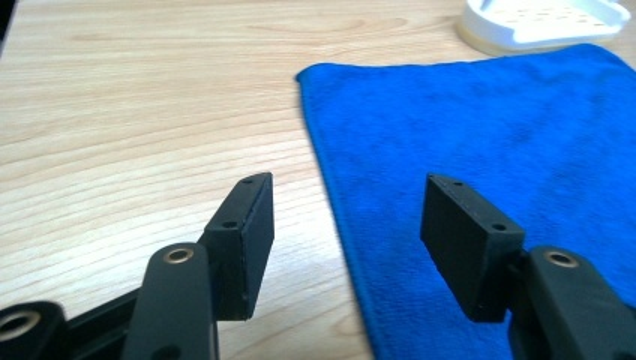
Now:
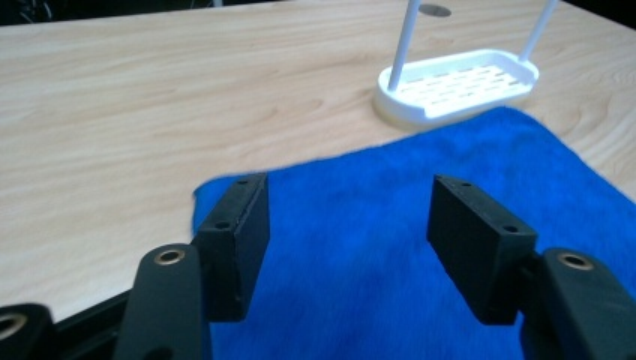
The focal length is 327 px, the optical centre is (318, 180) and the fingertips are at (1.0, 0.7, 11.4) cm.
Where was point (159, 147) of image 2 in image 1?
[256, 37]
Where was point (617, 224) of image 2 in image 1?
out of view
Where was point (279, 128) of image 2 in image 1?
[368, 37]
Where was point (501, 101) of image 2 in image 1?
[587, 38]
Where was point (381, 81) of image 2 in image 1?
[471, 2]
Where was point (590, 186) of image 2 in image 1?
out of view
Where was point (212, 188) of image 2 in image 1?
[317, 73]
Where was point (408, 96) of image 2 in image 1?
[500, 18]
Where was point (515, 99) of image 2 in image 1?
[600, 38]
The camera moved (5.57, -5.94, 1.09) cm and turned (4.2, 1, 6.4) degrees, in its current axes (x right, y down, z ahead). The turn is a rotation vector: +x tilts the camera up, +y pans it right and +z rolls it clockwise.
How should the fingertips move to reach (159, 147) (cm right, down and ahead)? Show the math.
In image 1: (256, 37)
Lens distortion: small
Without the rotation = (256, 37) rotated by (-4.2, -1, -6.4) degrees = (238, 72)
Disparity in x = 238 - 159 = 79 px
Pixels from centre = 238 - 318 = -80 px
Depth = (focal length * move right - pixels from centre * move ahead) / disparity = (327 * 5.57 - (-80) * 1.09) / 79 = (1821.39 - (-87.2)) / 79 = 1908.59 / 79 = 24.2 cm
Right of the camera = (x - centre x) * depth / focal length = (159 - 318) * 24.2 / 327 = -11.8 cm
Down from the camera = (y - centre y) * depth / focal length = (147 - 180) * 24.2 / 327 = -2.4 cm
Offset = (right, down, depth) - fingertips = (-11.8, -2.4, 24.2) - (1.0, 0.7, 11.4) = (-12.8, -3.1, 12.8) cm
Between the fingers? no
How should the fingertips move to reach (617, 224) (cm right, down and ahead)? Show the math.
In image 1: out of view, so can't triangulate
Depth by eye: about 21.8 cm
Right of the camera: about 20.1 cm
Down from the camera: about 3.0 cm
Offset = (right, down, depth) - fingertips = (20.1, 3.0, 21.8) - (1.0, 0.7, 11.4) = (19.1, 2.3, 10.4) cm
Between the fingers? no
